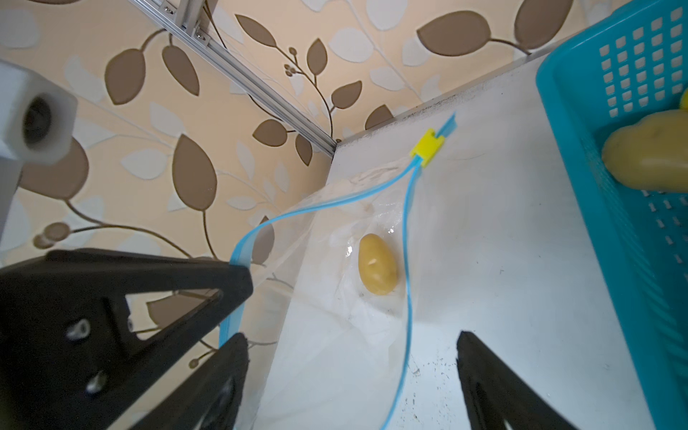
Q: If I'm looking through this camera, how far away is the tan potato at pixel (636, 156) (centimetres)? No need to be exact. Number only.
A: 21
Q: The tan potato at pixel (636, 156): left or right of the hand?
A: right
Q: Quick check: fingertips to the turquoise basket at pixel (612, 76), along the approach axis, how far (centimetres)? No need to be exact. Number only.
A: 20
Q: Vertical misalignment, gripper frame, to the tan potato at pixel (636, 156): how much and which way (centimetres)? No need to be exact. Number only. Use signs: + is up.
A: 3
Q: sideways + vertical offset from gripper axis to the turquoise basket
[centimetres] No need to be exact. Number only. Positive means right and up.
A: [26, 9]
